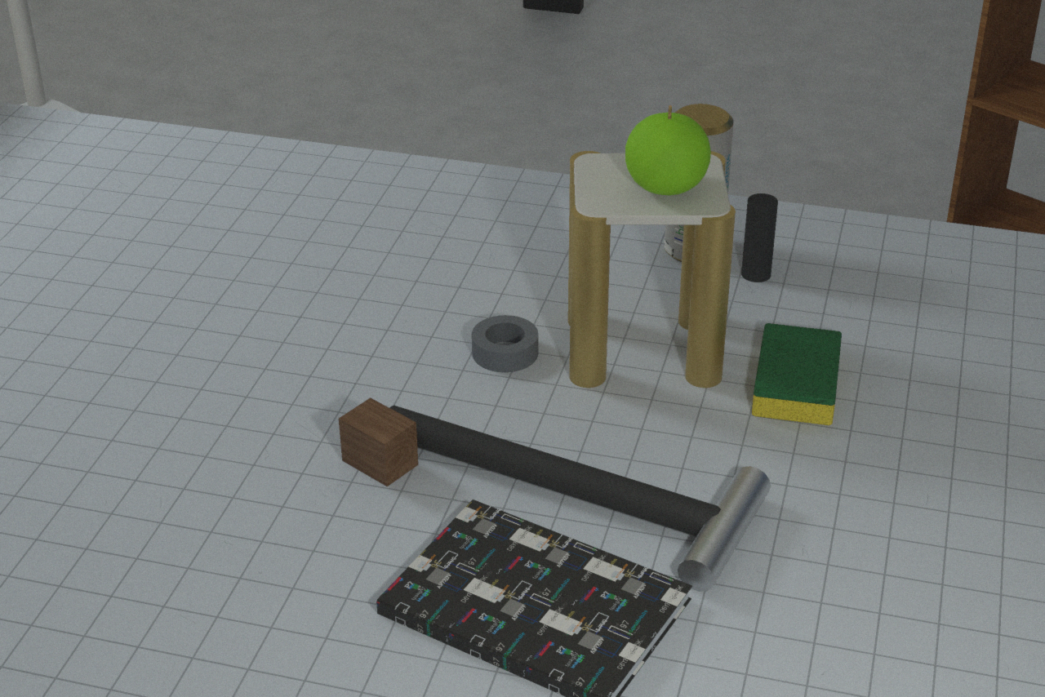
> Give me the range from the camera to the cylinder at 759,237. Give it in cm.
139.3
> i need the depth for the sponge at 797,374
Give it in cm.
126.5
> Point 455,343 and the hammer at 613,492: which of them is farther from the lens?
point 455,343
> Could you tell me how far apart the cylinder at 759,237 and the sponge at 797,374 really are (cm)?
17.2
